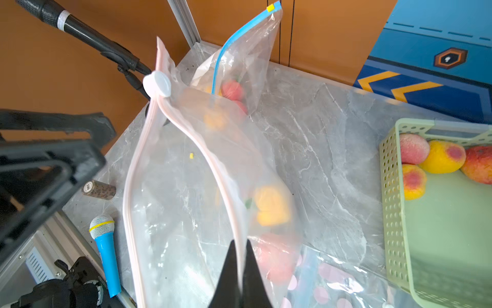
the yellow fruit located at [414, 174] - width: 0.041 metres
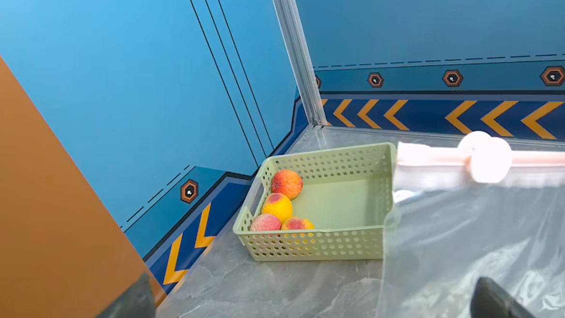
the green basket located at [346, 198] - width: 0.297 metres
